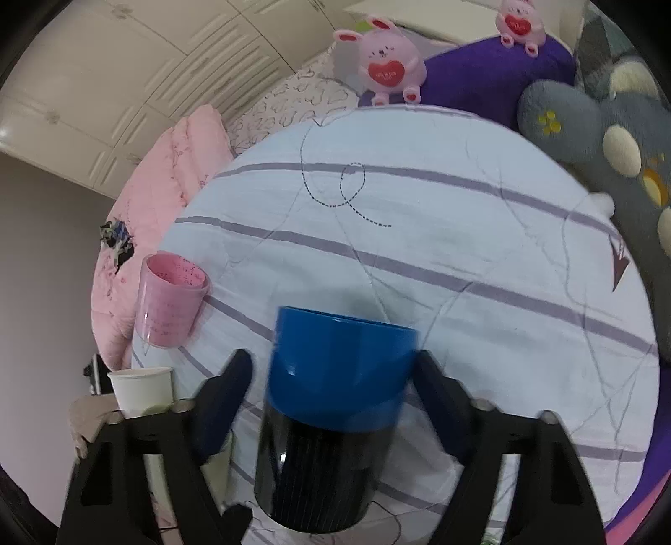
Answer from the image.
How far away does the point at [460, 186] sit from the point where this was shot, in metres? 0.131 metres.
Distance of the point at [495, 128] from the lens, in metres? 0.127 metres.
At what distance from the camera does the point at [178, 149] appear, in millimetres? 814 millimetres.
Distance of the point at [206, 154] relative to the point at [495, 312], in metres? 0.974 metres.
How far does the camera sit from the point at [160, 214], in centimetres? 68.2 centimetres.
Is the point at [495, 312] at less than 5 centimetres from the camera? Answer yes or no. No.
